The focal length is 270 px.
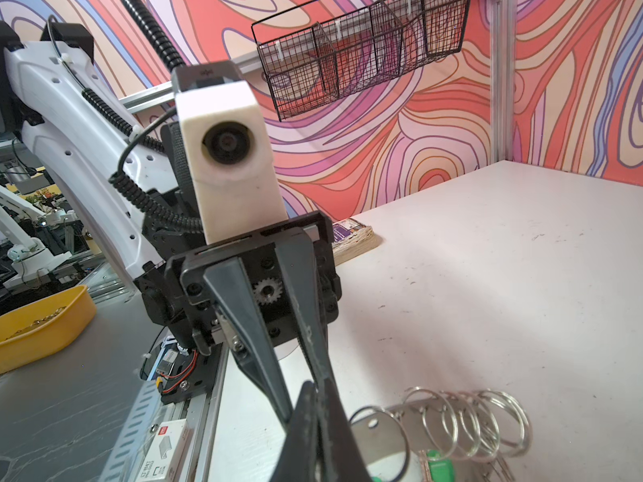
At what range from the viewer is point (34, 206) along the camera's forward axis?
2.885ft

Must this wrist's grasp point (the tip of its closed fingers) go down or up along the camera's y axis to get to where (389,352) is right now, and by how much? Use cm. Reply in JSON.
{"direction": "down", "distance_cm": 7.3}

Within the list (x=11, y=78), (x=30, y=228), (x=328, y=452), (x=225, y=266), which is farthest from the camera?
(x=30, y=228)

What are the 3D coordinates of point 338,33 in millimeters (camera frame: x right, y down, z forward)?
(34, -386, 539)

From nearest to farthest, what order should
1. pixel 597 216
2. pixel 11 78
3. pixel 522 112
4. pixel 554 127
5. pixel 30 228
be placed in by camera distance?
1. pixel 11 78
2. pixel 597 216
3. pixel 554 127
4. pixel 522 112
5. pixel 30 228

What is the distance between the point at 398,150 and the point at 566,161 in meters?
0.352

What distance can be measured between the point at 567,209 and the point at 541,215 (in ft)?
0.125

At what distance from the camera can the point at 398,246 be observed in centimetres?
50.7

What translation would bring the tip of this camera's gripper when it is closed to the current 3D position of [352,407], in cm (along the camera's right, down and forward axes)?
(3.3, 11.0, 18.5)

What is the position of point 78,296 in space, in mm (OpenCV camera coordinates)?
(-514, 110, 561)

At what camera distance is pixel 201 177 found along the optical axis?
0.431 feet

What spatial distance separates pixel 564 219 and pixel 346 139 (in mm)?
442

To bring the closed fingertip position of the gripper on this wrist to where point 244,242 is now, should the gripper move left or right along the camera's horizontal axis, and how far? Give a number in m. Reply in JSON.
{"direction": "left", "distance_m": 0.043}

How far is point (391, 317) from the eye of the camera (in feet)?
1.209

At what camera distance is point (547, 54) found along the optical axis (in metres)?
0.561

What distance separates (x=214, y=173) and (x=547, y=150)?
76.7cm

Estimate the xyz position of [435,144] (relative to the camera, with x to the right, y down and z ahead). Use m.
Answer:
(0.294, -0.233, 0.700)

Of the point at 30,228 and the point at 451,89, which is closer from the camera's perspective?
the point at 451,89

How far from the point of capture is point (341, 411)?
3.02 inches

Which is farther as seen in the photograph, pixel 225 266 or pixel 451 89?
pixel 451 89

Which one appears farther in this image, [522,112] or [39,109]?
[522,112]

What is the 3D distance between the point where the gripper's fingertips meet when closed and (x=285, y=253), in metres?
0.066

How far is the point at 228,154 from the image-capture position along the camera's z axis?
130 millimetres

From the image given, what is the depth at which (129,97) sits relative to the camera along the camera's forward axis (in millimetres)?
528

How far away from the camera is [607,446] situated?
0.205 meters

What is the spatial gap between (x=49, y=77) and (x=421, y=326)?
46.2 cm

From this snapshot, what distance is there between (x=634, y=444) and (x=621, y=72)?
1.811 ft
